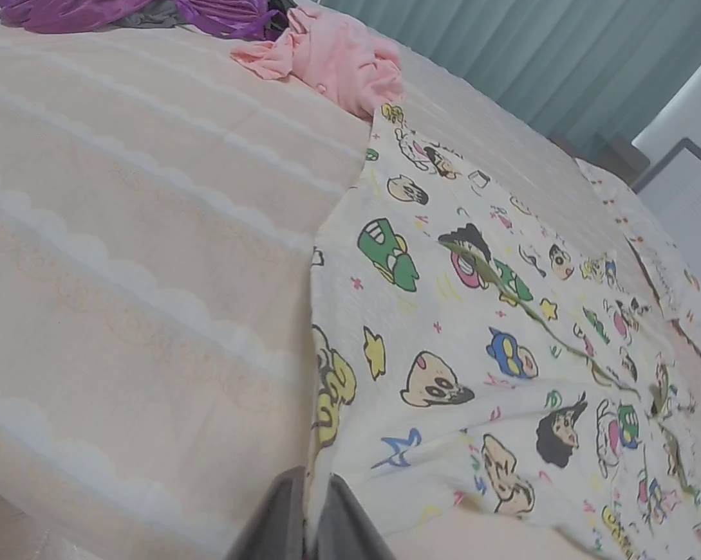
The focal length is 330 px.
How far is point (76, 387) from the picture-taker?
0.322ft

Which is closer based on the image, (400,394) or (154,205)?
(400,394)

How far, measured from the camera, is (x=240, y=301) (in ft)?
0.51

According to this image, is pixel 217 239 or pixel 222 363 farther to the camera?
pixel 217 239

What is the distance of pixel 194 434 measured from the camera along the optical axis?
11.0 centimetres

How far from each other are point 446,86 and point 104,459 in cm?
102.9

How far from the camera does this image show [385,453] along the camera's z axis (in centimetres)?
12.0

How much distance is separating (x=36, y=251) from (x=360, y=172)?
24.8cm

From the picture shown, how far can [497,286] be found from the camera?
0.25m

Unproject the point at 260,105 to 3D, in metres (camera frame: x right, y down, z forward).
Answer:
(-0.084, -0.172, 0.298)

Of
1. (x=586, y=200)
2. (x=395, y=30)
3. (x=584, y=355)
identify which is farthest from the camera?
(x=395, y=30)

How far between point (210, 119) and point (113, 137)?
8.5 centimetres

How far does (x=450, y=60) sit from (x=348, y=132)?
1431mm

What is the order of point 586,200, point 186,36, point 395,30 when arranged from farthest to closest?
point 395,30 > point 586,200 > point 186,36

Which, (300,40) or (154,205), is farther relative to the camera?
(300,40)

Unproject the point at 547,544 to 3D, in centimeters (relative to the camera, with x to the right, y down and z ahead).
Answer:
(11.5, 14.3, 14.0)

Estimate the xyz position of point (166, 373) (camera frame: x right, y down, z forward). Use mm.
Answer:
(-74, 37, 118)

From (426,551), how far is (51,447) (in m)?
0.16

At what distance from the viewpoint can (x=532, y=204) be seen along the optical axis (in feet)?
1.61

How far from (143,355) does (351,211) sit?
15.1cm

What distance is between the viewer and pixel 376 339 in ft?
0.51

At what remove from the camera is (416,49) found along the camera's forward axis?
1.37m

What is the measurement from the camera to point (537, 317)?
0.838ft
